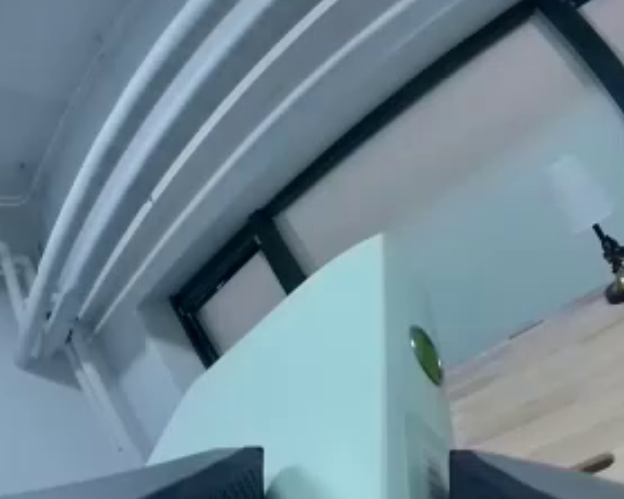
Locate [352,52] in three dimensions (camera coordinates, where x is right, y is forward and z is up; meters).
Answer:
(0.130, 1.147, 0.713)

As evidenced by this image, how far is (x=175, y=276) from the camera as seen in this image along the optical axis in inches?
72.35

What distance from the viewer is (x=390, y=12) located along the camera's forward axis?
1.091 metres

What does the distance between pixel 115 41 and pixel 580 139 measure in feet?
7.637

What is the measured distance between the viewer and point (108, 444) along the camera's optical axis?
198.9 centimetres

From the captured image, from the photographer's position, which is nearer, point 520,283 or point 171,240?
point 520,283

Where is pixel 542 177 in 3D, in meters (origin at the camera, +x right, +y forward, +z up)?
(0.865, 1.112, 0.295)

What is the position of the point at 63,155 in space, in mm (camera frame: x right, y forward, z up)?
(-1604, 1973, 630)

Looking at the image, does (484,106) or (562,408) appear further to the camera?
(484,106)

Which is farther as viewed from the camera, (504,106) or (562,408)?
(504,106)

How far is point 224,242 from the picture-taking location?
1.816 meters

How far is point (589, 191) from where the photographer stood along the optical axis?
593mm

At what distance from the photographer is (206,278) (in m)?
1.934

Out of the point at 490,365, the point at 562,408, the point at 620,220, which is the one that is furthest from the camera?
the point at 620,220

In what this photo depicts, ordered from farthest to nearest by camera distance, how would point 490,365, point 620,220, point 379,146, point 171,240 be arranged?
point 171,240 → point 379,146 → point 620,220 → point 490,365

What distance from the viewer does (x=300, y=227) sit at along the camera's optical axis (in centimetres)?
166.4

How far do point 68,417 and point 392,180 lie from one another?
252.7cm

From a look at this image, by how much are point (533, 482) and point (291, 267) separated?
1.583 metres

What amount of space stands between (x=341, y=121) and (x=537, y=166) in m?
0.796

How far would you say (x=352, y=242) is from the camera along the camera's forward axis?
1.530 metres

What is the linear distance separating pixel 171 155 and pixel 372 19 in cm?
89.9

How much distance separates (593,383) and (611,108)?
45.39 inches

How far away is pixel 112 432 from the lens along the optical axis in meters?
1.919
